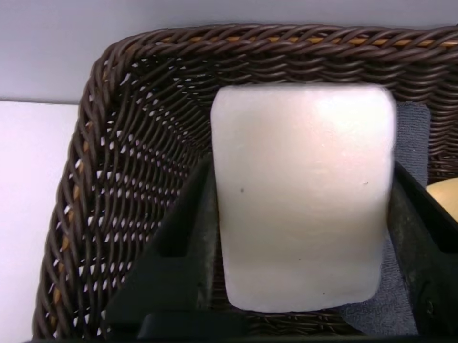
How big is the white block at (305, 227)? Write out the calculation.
Actual size ≈ 8.4 cm
Edge pixels: (302, 85), (307, 310)
Size in the image = sqrt((307 - 302)^2 + (310 - 85)^2) = 225 px
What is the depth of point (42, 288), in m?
0.14
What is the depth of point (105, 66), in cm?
16.1
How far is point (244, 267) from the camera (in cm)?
11.6
